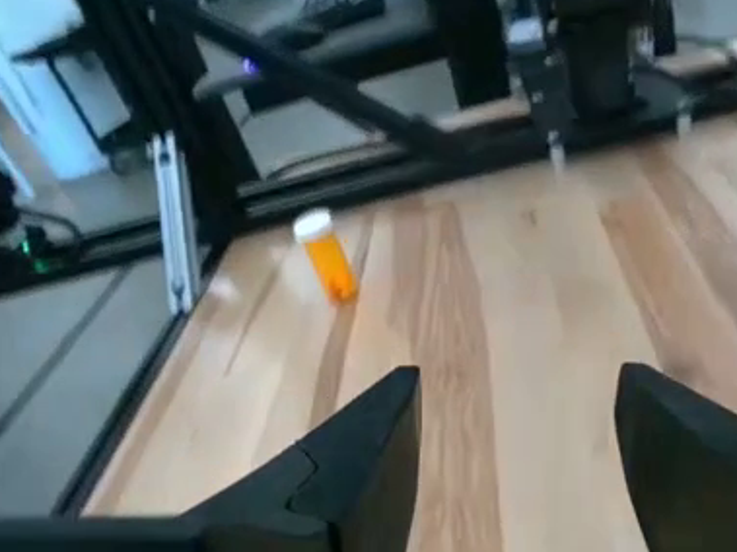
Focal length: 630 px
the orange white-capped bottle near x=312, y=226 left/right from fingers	11.0 cm to the left
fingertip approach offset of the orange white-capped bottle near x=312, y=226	31.1 cm
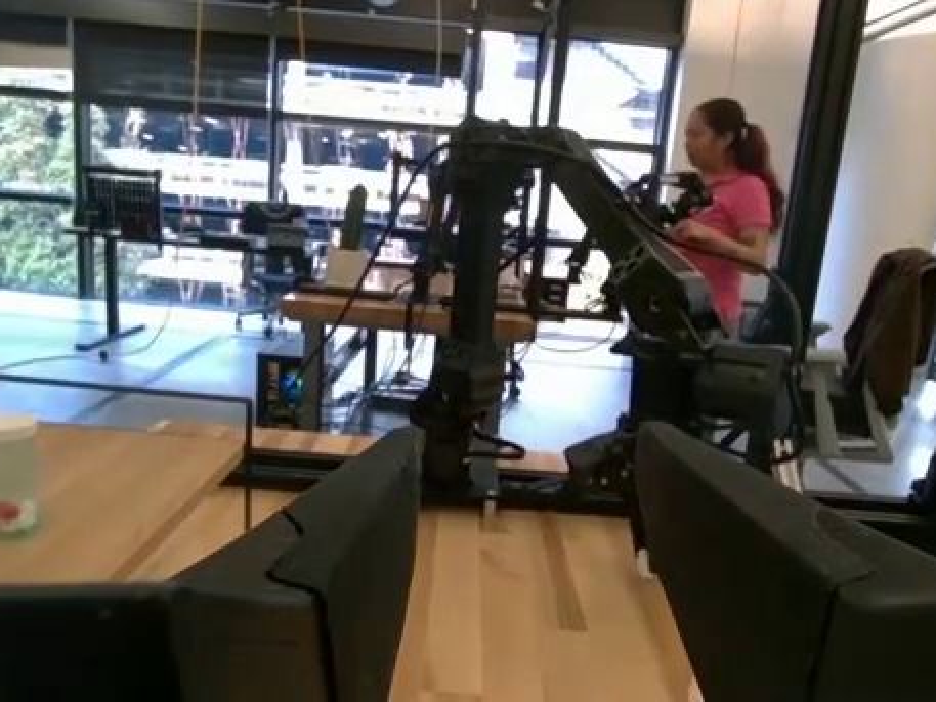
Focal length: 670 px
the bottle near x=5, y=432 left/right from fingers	24.2 cm to the left
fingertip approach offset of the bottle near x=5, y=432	19.6 cm
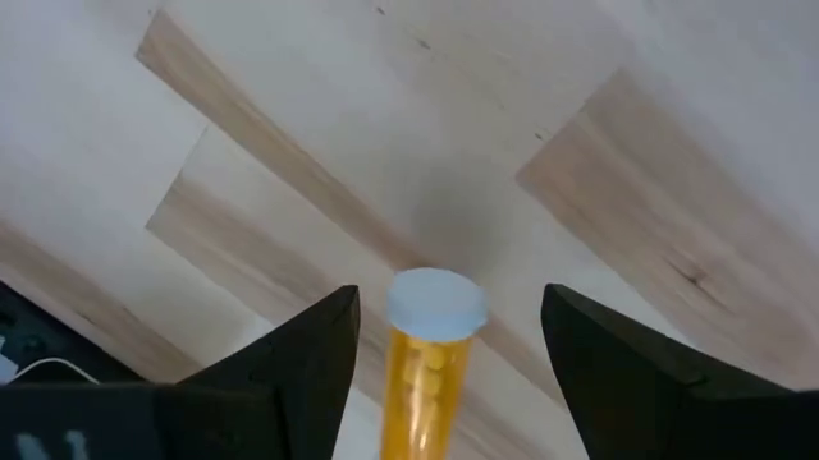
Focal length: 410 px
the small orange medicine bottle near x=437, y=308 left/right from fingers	0.4 cm to the left
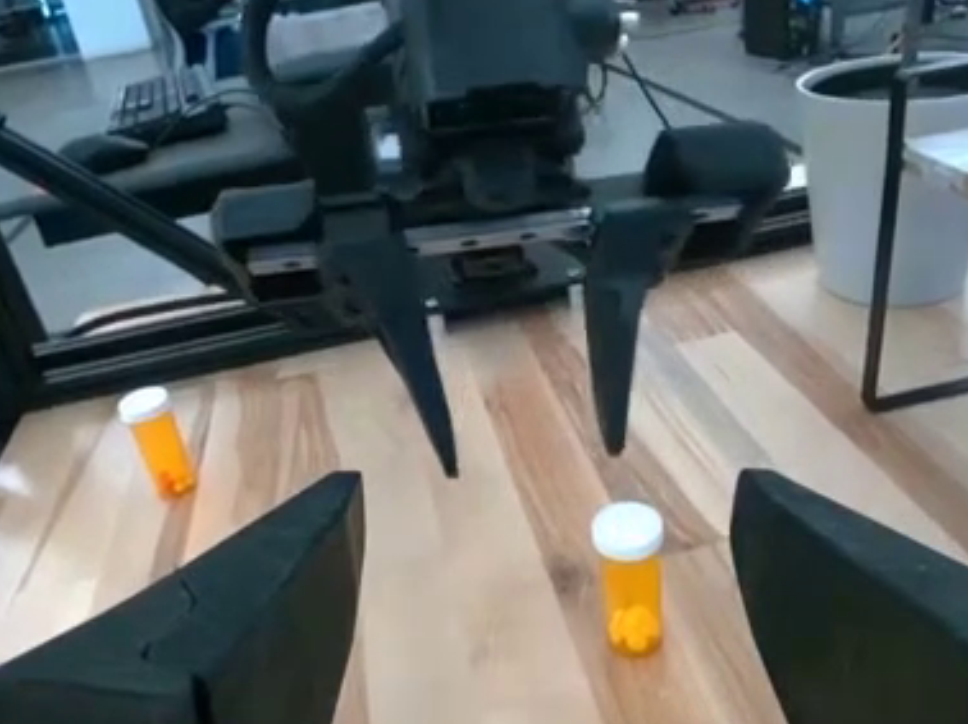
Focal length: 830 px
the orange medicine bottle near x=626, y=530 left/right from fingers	4.7 cm to the right
